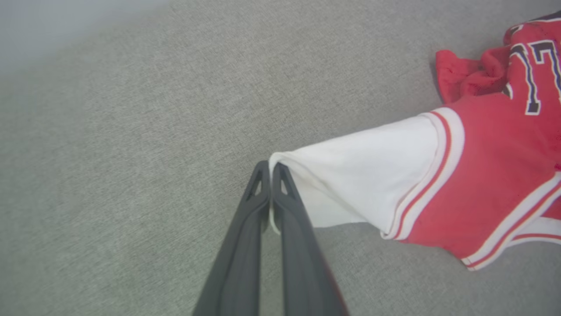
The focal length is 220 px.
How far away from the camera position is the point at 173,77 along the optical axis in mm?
195

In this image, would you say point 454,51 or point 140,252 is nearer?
point 140,252

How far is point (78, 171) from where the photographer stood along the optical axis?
6.44 inches

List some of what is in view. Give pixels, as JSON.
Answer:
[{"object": "white sleeve", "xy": [359, 153]}]

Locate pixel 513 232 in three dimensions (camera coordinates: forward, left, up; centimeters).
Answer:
(13.6, -16.1, -5.6)

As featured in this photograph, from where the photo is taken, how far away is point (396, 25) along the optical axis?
224mm

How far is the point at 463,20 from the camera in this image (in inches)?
9.17

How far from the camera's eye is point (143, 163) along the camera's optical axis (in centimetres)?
16.6

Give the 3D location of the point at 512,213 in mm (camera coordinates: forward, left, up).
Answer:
(134, -156, -42)

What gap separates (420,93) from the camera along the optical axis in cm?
19.7

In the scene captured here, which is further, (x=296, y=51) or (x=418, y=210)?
(x=296, y=51)

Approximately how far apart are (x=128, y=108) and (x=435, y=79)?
0.937ft

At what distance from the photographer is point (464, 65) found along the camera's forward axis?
0.649 ft

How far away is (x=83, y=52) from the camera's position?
212mm

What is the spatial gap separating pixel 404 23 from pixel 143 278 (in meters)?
0.331

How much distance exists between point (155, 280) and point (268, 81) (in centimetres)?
17.6

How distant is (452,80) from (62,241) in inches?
13.75

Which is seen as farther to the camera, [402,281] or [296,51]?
[296,51]
